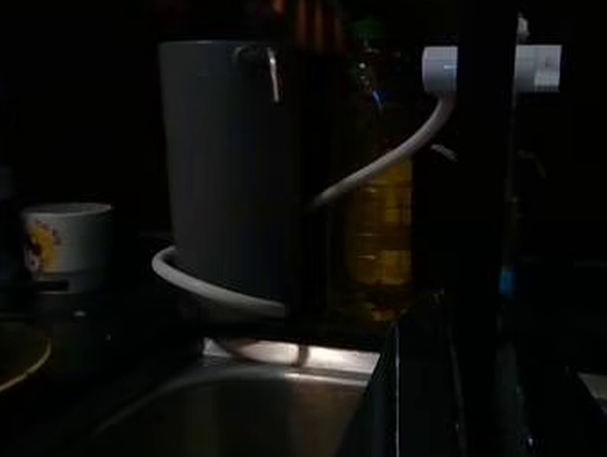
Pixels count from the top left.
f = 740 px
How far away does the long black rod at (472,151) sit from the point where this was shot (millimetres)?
80 mm
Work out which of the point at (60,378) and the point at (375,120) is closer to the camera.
the point at (60,378)
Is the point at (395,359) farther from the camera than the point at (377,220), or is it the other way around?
the point at (377,220)
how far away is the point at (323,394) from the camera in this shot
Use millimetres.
601 mm
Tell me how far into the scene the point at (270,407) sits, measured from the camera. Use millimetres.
610 mm
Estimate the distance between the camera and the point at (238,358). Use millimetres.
637 mm
